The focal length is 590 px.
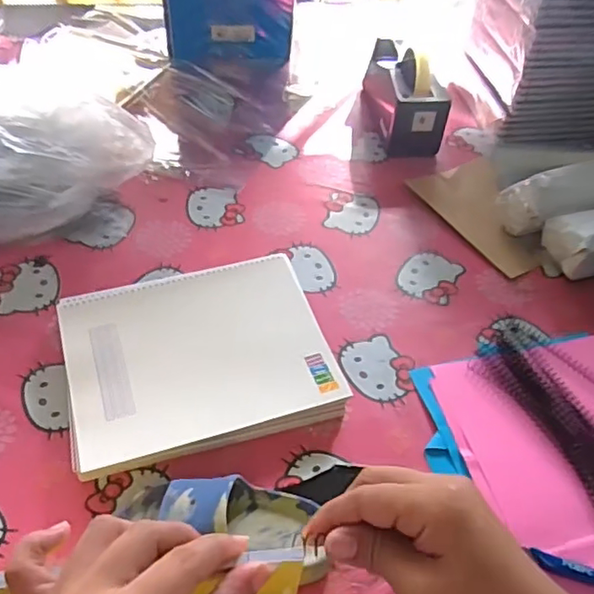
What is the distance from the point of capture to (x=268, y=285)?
2.109 feet

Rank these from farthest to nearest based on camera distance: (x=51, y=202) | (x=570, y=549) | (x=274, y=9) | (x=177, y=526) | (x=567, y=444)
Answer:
1. (x=274, y=9)
2. (x=51, y=202)
3. (x=567, y=444)
4. (x=570, y=549)
5. (x=177, y=526)

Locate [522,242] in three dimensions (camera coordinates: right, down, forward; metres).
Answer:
(0.281, -0.068, 0.741)

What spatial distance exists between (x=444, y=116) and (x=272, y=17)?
366 mm

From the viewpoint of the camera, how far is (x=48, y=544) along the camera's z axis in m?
0.277

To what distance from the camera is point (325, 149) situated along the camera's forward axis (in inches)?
34.11

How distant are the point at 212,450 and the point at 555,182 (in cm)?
51.3

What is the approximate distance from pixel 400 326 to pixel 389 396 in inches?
3.57

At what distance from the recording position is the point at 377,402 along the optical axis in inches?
23.28

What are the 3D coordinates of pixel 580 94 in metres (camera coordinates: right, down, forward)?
(0.408, -0.291, 0.861)

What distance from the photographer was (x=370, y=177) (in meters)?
0.835

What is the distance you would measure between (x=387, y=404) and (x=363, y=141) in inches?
18.29

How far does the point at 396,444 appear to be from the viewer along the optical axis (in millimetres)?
558

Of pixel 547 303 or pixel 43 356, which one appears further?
pixel 547 303

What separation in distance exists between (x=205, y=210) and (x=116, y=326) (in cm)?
22.9

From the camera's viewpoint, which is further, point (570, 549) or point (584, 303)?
point (584, 303)

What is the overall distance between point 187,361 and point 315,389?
0.129 metres

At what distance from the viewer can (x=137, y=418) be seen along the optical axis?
1.740 feet

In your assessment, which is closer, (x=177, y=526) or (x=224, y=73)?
(x=177, y=526)

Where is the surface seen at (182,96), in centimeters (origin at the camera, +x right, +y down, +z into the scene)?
(-18.6, -32.5, 95.9)

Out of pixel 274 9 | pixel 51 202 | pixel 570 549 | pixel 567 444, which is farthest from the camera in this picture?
pixel 274 9

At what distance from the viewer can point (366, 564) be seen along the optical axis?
282 mm

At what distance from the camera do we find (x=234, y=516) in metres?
0.491
